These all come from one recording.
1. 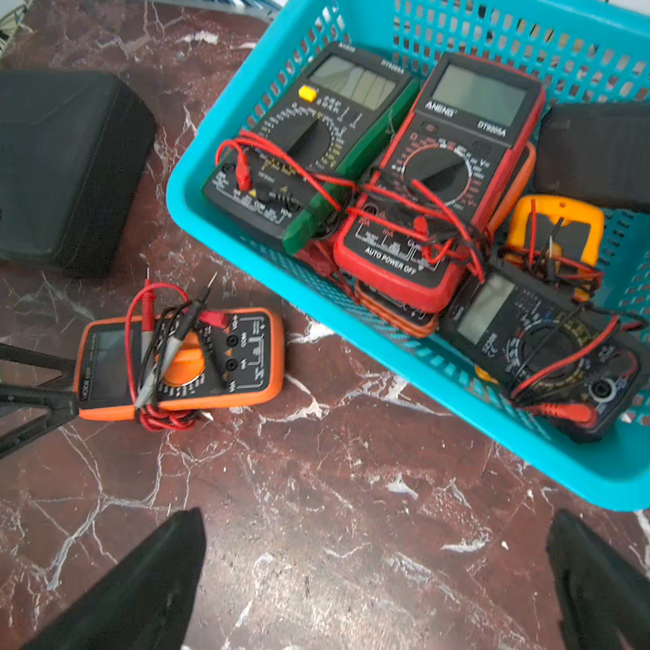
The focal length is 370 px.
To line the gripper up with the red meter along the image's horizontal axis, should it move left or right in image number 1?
Right

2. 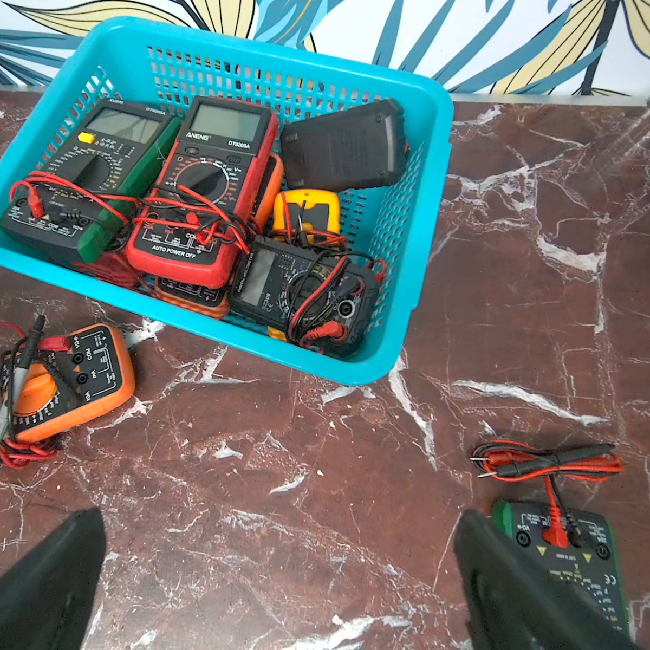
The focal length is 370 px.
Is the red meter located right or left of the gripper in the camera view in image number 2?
Left

